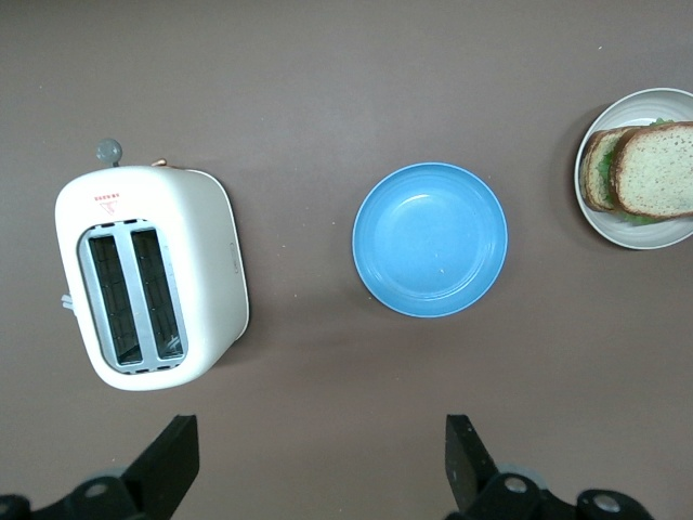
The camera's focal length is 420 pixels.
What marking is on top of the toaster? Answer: It has small red text above a red triangle symbol.
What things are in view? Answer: A white toaster, a blue plate, a sandwich on a whitish plate, and black gripper parts
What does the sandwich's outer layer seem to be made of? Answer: Sliced bread with a brown crust
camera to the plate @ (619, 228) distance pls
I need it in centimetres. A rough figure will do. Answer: ~55 centimeters
